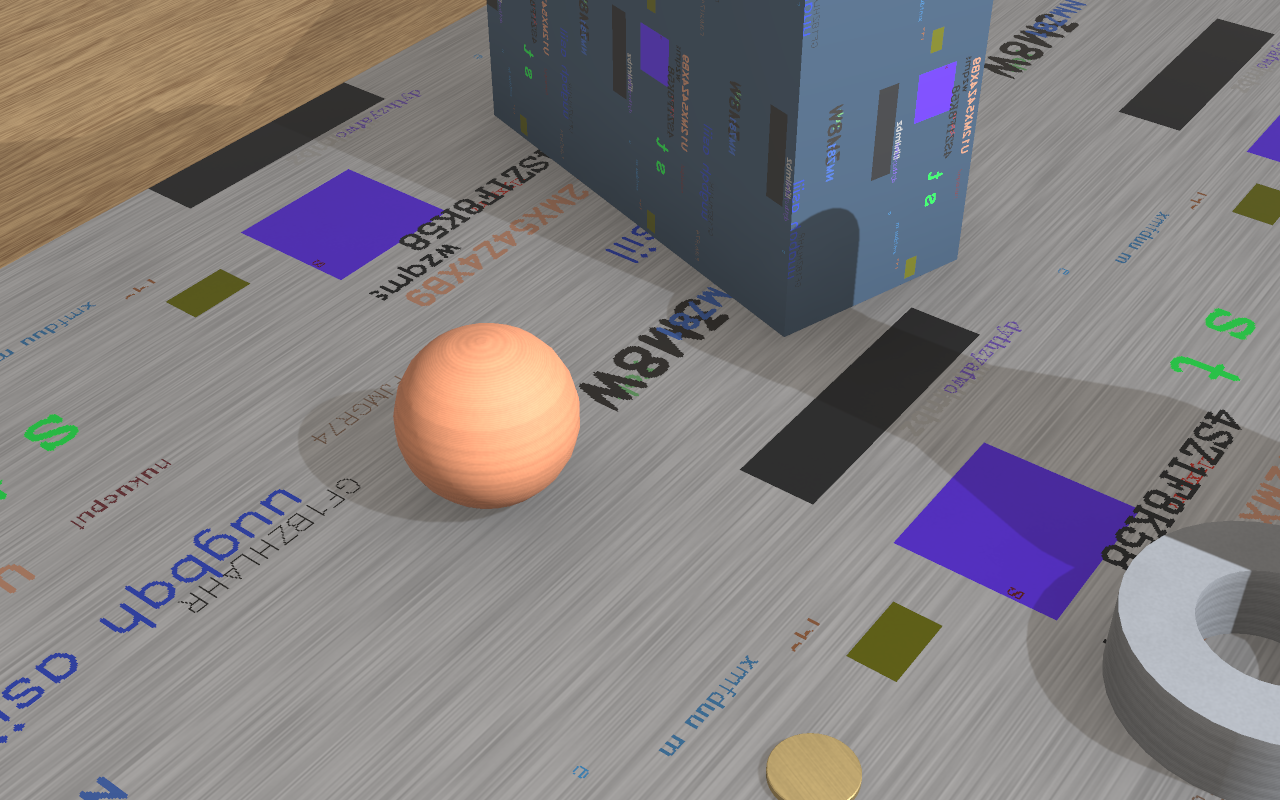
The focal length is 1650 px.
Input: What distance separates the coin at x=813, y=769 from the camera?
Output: 326mm
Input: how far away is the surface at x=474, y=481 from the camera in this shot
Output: 365mm
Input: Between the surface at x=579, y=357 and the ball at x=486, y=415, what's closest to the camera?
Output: The ball at x=486, y=415
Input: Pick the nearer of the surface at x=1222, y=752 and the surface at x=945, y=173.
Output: The surface at x=1222, y=752
